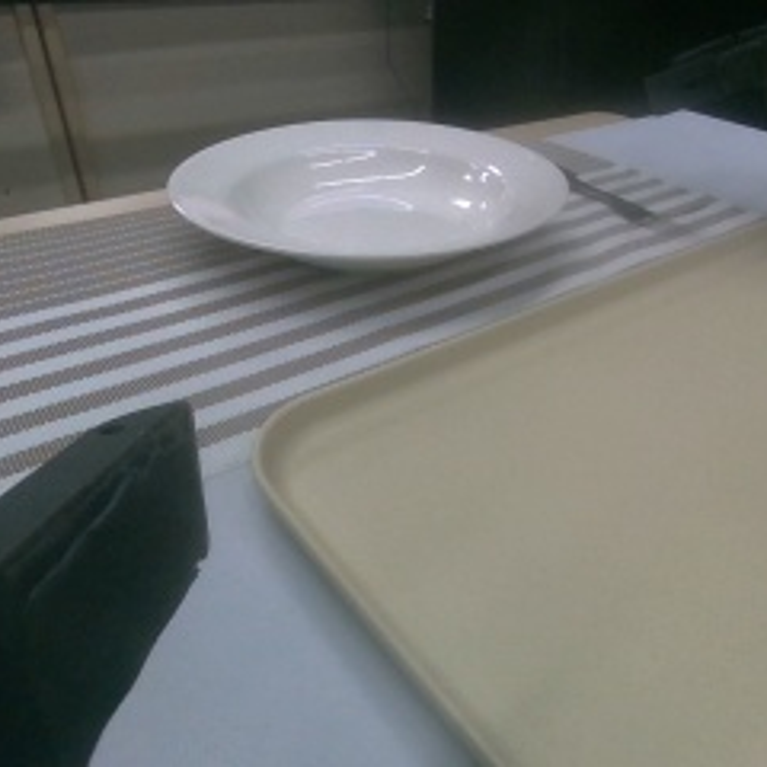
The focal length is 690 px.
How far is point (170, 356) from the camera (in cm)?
28.5
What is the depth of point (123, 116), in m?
1.361
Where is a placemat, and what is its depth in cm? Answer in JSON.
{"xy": [87, 321], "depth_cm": 30.6}
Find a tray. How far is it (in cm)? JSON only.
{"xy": [564, 493], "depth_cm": 22.5}
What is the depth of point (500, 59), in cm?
137.6
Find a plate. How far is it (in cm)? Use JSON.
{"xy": [337, 193], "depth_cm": 42.5}
